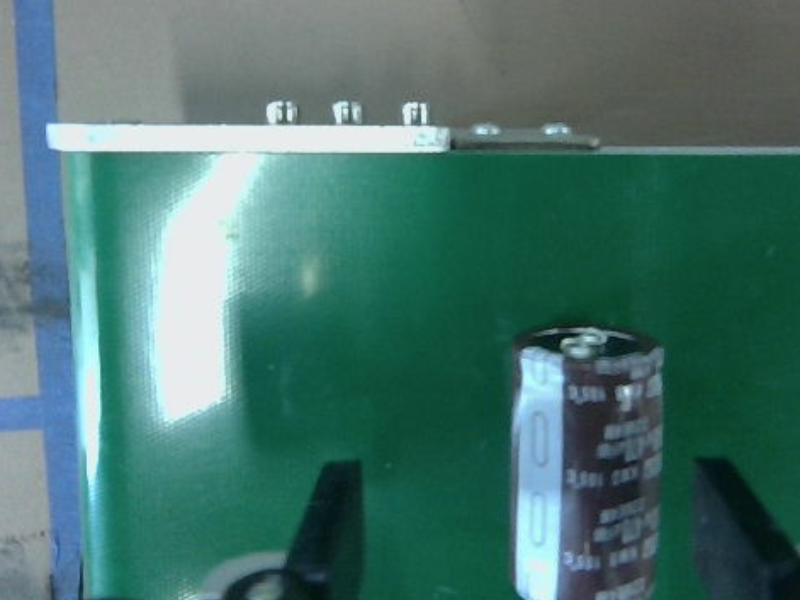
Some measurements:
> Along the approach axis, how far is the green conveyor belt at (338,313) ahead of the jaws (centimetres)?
1.0 centimetres along the approach axis.
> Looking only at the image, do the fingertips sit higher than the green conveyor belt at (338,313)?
No.
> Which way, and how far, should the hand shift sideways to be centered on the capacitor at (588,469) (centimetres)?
Probably 1.2 centimetres to the right.
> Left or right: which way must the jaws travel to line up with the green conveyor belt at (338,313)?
That's left.
